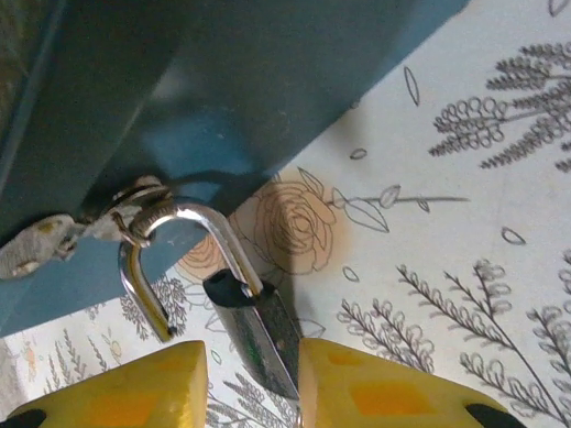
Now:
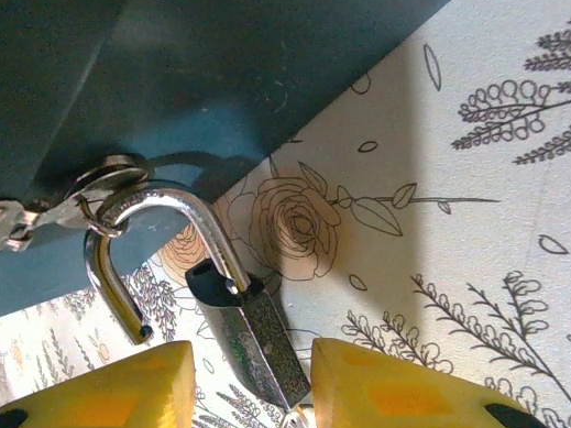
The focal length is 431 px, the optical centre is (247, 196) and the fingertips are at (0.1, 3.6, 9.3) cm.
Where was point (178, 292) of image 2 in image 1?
[189, 289]
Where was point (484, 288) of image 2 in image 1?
[458, 275]
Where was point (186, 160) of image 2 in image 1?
[205, 178]
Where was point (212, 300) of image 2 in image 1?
[228, 303]
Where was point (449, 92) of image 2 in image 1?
[426, 108]
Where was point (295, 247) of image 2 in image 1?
[295, 243]
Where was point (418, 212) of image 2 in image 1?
[402, 211]
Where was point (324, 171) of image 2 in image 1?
[320, 175]
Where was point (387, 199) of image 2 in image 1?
[375, 200]
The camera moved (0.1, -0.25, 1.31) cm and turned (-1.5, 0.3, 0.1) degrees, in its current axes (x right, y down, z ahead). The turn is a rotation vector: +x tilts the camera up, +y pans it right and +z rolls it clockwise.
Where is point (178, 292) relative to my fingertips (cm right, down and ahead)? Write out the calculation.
In image 1: (189, 289)
Lens distortion: small
Corrected for the turn = (189, 289) rotated by (1.5, -0.3, -0.1) degrees = (187, 277)
Parallax in y = 277 - 292 = -15 px
Pixels from centre = 277 - 196 = 81 px
Depth = (focal length × move down - pixels from centre × move ahead) / parallax = (431 × (-0.25) - 81 × 1.31) / (-15) = (-107.75 - 106.11) / (-15) = -213.86 / (-15) = 14.3 cm
Right of the camera = (x - centre x) × depth / focal length = (178 - 247) × 14.3 / 431 = -2.3 cm
Down from the camera = (y - centre y) × depth / focal length = (292 - 196) × 14.3 / 431 = 3.2 cm
Offset = (right, down, depth) - fingertips = (-2.3, 3.2, 14.3) - (0.1, 3.6, 9.3) = (-2.4, -0.4, 5.0) cm
Would closing now pinch that exact spot? no
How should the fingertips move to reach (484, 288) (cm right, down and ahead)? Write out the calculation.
In image 1: (458, 275)
Lens distortion: small
Corrected for the turn = (458, 275) rotated by (1.5, -0.3, -0.1) degrees = (454, 263)
Parallax in x = 454 - 484 = -30 px
Pixels from centre = 454 - 247 = 207 px
Depth = (focal length × move right - pixels from centre × move ahead) / parallax = (431 × 0.1 - 207 × 1.31) / (-30) = (43.1 - 271.17) / (-30) = -228.07 / (-30) = 7.6 cm
Right of the camera = (x - centre x) × depth / focal length = (484 - 247) × 7.6 / 431 = 4.2 cm
Down from the camera = (y - centre y) × depth / focal length = (288 - 196) × 7.6 / 431 = 1.6 cm
Offset = (right, down, depth) - fingertips = (4.2, 1.6, 7.6) - (0.1, 3.6, 9.3) = (4.1, -2.0, -1.7) cm
Would closing now pinch that exact spot? no
